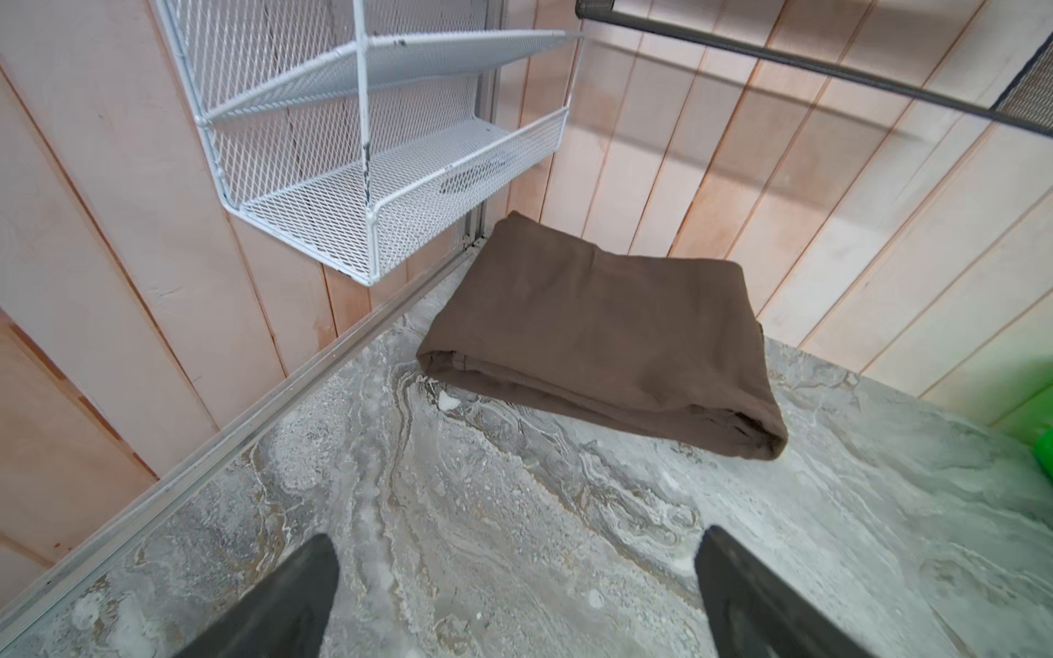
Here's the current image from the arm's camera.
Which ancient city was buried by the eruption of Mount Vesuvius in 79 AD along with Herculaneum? The Roman city of Pompeii was buried by that eruption.
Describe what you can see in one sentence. A folded brown cloth lies on a grey marble-patterned surface in a corner with wood-plank walls, below a white mesh shelf, with two dark gripper fingers at the bottom edge and something bright green at the right.
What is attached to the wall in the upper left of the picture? A white wire mesh shelf
How long is the object located at (598,330) at its longest point? A rough figure will do. Reply in plain English. The span of the object located at (598,330) along its longest direction is 330mm.
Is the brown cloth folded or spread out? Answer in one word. Folded
